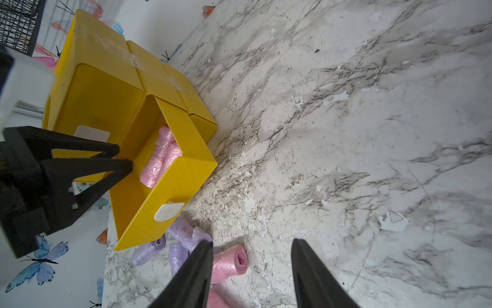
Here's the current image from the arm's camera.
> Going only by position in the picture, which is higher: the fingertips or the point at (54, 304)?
The fingertips
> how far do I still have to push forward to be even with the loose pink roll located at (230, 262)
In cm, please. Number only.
9.8
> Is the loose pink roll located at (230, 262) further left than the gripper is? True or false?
True
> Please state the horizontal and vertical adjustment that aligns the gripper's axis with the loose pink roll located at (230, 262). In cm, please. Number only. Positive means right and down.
-2.6, 16.2
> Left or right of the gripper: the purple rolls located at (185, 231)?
left
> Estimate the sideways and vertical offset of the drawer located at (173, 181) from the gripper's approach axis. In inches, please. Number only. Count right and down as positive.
-3.8, 1.6
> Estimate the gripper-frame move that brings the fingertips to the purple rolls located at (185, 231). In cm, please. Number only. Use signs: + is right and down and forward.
-11.9, 18.5, 16.8
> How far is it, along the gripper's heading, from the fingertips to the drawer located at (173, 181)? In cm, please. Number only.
11.8
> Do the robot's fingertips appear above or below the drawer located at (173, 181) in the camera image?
Below
